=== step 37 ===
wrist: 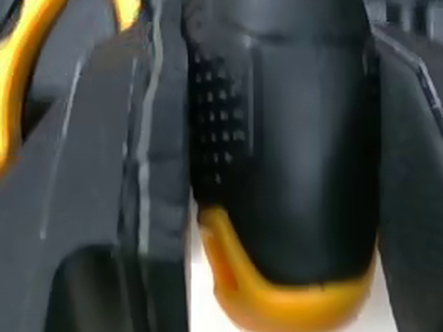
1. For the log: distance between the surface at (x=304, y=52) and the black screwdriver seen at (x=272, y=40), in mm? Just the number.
4
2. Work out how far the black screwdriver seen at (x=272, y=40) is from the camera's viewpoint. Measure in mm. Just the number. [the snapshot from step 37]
74
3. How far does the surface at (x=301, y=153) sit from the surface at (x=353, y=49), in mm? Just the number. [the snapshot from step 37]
14
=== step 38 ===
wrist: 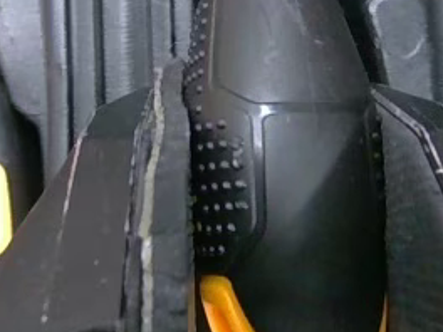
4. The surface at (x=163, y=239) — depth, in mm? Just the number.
64
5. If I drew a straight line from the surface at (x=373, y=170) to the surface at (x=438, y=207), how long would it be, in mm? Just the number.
14
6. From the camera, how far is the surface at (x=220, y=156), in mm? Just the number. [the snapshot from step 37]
77
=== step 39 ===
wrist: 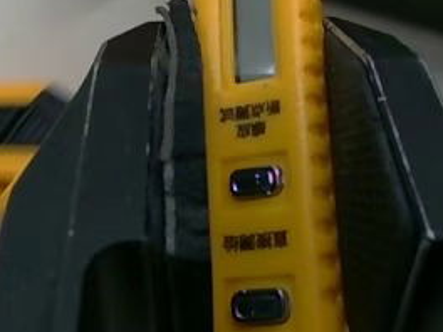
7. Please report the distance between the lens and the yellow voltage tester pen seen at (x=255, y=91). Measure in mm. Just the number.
78
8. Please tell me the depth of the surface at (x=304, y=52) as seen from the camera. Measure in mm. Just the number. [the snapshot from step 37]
74
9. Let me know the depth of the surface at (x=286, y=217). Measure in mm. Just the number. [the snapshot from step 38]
78
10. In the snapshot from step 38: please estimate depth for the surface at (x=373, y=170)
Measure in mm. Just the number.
81
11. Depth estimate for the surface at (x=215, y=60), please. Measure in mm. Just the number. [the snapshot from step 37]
78
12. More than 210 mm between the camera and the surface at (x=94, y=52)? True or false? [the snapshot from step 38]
false
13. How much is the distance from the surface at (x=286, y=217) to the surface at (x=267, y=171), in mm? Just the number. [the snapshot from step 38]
6
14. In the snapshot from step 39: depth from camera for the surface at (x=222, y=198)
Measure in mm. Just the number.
75
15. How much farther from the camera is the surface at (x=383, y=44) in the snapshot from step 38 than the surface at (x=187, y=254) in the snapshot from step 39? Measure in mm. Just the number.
46
